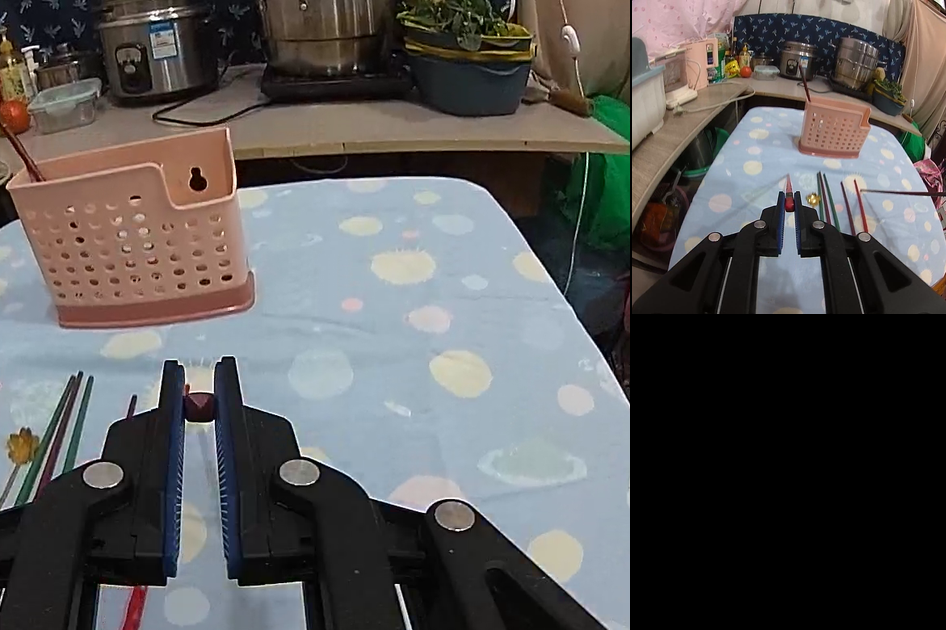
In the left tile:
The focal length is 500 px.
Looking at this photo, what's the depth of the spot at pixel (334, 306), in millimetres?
429 mm
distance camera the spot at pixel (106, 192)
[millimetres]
345 mm
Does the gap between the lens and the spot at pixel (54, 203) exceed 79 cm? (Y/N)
N
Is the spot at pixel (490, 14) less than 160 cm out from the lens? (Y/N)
Y
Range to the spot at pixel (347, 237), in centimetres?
52.2 cm
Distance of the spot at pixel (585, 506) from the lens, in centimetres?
26.0 cm
